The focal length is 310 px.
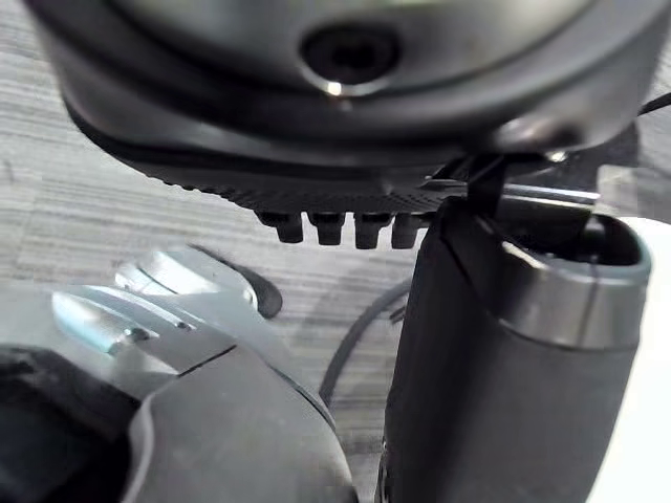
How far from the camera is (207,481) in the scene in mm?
81

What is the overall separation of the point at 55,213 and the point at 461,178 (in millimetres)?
676

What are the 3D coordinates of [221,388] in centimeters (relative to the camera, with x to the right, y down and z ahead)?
(-4.8, 4.5, 11.9)

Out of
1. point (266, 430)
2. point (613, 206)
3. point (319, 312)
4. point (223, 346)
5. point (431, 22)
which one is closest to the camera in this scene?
point (431, 22)

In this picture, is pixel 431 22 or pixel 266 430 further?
pixel 266 430

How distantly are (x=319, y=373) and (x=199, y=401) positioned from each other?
0.536 meters

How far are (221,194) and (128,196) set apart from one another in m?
0.593

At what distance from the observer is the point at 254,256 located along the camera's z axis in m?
0.595

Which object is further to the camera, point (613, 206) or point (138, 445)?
point (613, 206)

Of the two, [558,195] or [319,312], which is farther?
[319,312]

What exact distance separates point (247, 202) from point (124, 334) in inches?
4.26

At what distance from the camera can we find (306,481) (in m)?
0.103

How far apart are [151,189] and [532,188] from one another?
641mm

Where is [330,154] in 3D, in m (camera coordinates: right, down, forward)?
(-0.003, -0.019, 0.052)

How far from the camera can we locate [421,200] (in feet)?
0.243

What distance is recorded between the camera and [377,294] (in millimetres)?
671

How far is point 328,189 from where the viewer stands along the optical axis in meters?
0.065

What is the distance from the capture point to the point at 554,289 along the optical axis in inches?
1.73

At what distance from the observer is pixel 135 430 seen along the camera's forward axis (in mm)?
82

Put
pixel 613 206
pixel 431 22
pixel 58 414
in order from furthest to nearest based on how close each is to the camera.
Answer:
pixel 613 206 → pixel 58 414 → pixel 431 22

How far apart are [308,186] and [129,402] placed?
8.9 centimetres

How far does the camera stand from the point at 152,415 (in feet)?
0.288

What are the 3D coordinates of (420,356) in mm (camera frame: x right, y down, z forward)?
(15, 18, 66)
